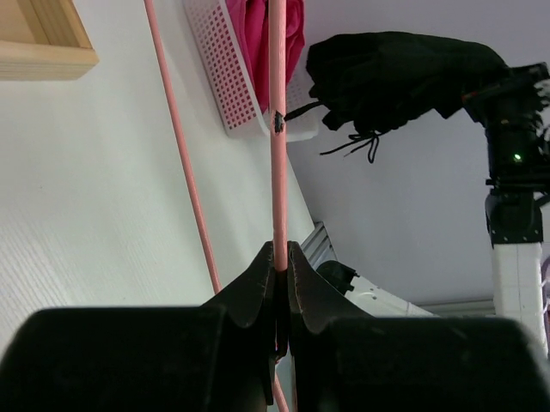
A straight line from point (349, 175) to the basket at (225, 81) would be 0.397m long.
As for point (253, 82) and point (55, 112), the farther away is point (253, 82).
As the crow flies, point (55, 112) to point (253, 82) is 0.297m.
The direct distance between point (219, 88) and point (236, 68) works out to 0.064m.
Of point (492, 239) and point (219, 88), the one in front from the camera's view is point (492, 239).
